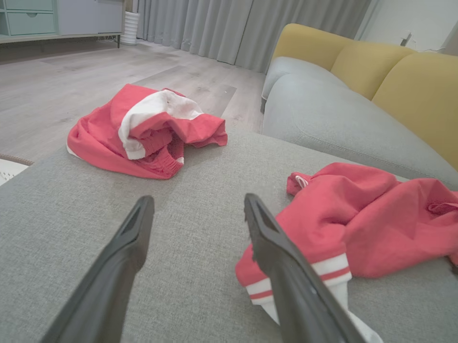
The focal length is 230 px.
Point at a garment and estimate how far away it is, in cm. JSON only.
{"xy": [130, 136], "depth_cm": 23.6}
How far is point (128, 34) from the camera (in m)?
2.978
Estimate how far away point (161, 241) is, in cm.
21.6
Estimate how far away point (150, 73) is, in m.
2.144
